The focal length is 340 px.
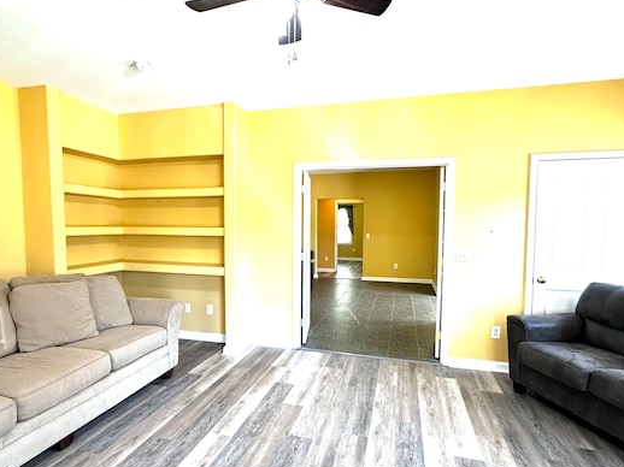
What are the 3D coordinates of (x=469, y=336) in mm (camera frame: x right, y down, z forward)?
(1582, 1048, 3431)

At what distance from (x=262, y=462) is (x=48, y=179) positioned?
122 inches

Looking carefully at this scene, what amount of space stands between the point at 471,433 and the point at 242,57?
326 cm

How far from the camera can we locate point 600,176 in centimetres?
313

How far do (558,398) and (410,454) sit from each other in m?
1.32

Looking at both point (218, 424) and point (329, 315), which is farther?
point (329, 315)

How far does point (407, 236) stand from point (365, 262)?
1.24 metres

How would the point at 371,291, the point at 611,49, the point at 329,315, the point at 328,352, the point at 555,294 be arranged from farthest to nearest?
1. the point at 371,291
2. the point at 329,315
3. the point at 328,352
4. the point at 555,294
5. the point at 611,49

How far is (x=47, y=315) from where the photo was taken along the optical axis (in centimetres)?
246

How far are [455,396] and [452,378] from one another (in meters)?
0.36

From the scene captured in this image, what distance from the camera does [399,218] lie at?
8.42 meters

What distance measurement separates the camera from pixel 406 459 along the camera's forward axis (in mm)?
2075

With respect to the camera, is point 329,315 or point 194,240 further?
point 329,315

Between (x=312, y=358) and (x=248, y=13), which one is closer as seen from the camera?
(x=248, y=13)

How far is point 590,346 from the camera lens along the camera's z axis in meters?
2.83

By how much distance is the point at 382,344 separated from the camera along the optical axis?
4055 mm

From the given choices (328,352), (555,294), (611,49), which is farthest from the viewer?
(328,352)

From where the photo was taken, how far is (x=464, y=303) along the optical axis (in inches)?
135

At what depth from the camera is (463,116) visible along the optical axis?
3.40m

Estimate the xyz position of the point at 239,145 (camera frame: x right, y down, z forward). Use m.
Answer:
(-0.82, -0.98, 3.76)

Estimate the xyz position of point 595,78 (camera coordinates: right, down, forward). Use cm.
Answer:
(250, -136, 310)

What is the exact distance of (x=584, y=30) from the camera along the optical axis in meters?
2.35

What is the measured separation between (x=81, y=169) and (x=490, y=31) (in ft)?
13.6
